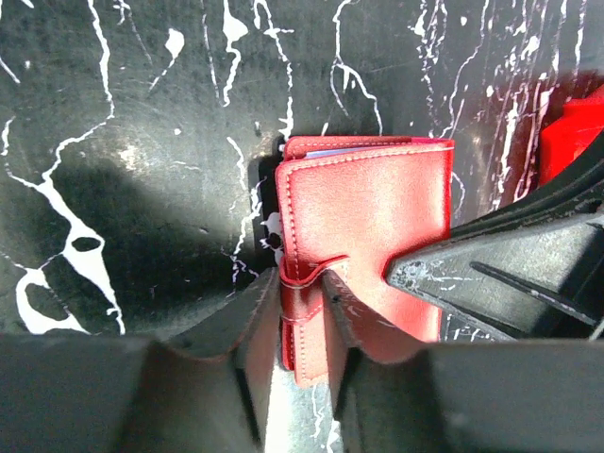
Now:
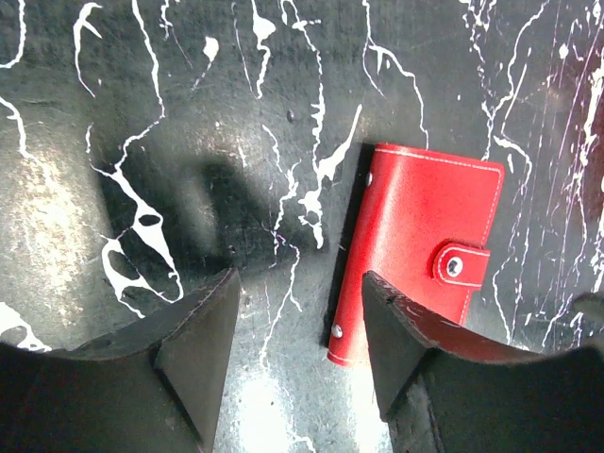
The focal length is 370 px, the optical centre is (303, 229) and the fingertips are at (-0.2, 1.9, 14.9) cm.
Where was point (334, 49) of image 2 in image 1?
[305, 62]
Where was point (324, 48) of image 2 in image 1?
[295, 60]
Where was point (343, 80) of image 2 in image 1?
[312, 96]
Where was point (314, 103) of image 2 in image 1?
[282, 117]
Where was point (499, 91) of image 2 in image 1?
[443, 121]
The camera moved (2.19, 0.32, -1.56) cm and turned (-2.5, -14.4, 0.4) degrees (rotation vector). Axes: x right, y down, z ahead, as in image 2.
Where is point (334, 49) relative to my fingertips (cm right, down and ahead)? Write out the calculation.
Match in image 1: (305, 62)
Lens distortion: small
Corrected for the turn = (305, 62) rotated by (2.5, 14.4, -0.4) degrees = (400, 36)
Shift in x = 400 - 334 = 66 px
Pixels from centre = 400 - 303 = 97 px
Depth = (focal length * move right - pixels from centre * move ahead) / shift = (370 * 2.19 - 97 * (-1.56)) / 66 = (810.3 - (-151.32)) / 66 = 961.62 / 66 = 14.6 cm
Right of the camera = (x - centre x) * depth / focal length = (334 - 303) * 14.6 / 370 = 1.2 cm
Down from the camera = (y - centre y) * depth / focal length = (49 - 229) * 14.6 / 370 = -7.1 cm
Offset = (right, down, depth) - fingertips = (1.2, -7.1, 14.6) - (-0.2, 1.9, 14.9) = (1.4, -9.0, -0.3) cm
Would closing now pinch that exact spot? no
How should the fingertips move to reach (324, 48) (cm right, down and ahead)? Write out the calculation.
Match in image 1: (295, 60)
Lens distortion: small
Corrected for the turn = (295, 60) rotated by (2.5, 14.4, -0.4) degrees = (389, 35)
Shift in x = 389 - 324 = 65 px
Pixels from centre = 389 - 303 = 86 px
Depth = (focal length * move right - pixels from centre * move ahead) / shift = (370 * 2.19 - 86 * (-1.56)) / 65 = (810.3 - (-134.16)) / 65 = 944.46 / 65 = 14.5 cm
Right of the camera = (x - centre x) * depth / focal length = (324 - 303) * 14.5 / 370 = 0.8 cm
Down from the camera = (y - centre y) * depth / focal length = (48 - 229) * 14.5 / 370 = -7.1 cm
Offset = (right, down, depth) - fingertips = (0.8, -7.1, 14.5) - (-0.2, 1.9, 14.9) = (1.0, -9.0, -0.4) cm
Would closing now pinch that exact spot? no
